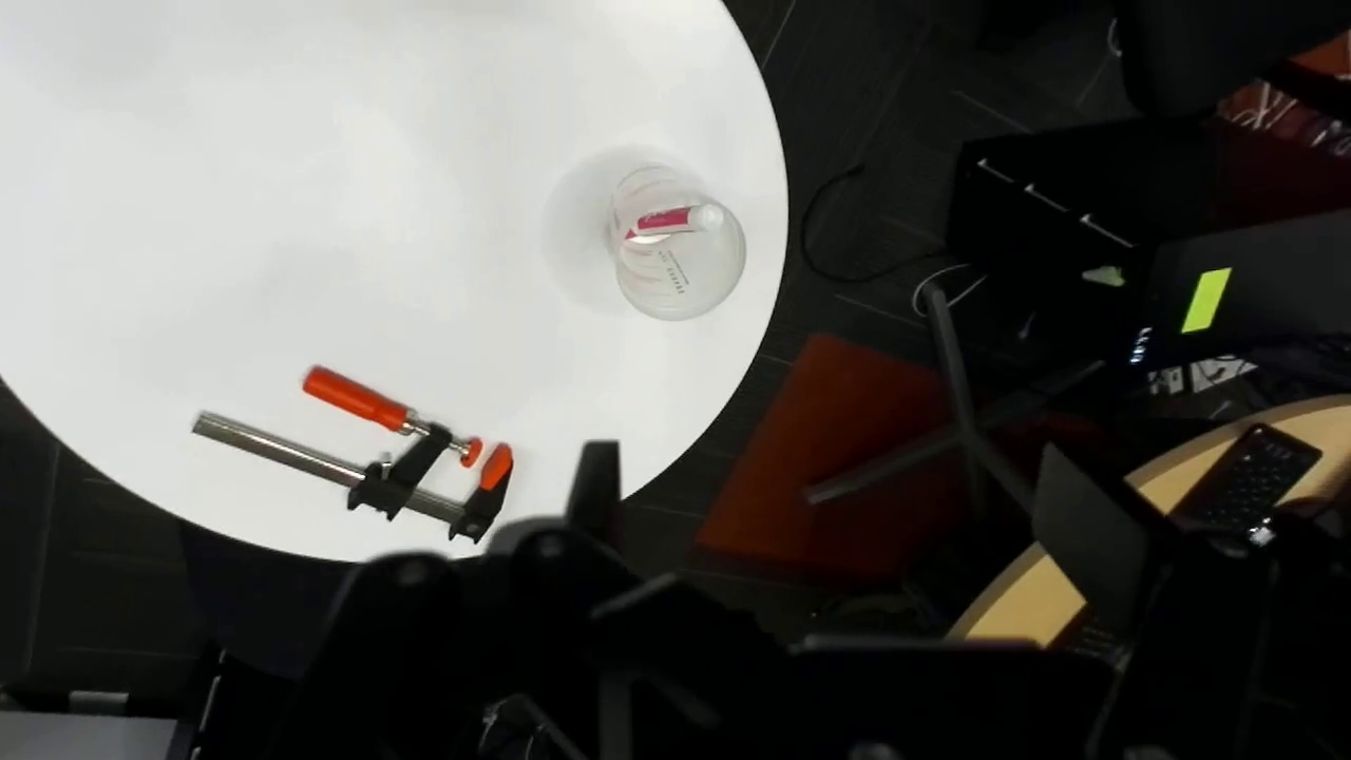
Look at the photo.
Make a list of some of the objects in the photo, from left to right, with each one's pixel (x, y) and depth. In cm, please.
black office chair: [269, 610], 102.5 cm
red and white marker: [653, 227], 56.2 cm
clear plastic cup: [678, 252], 60.8 cm
black computer case: [1141, 243], 112.5 cm
black keyboard: [1248, 483], 101.6 cm

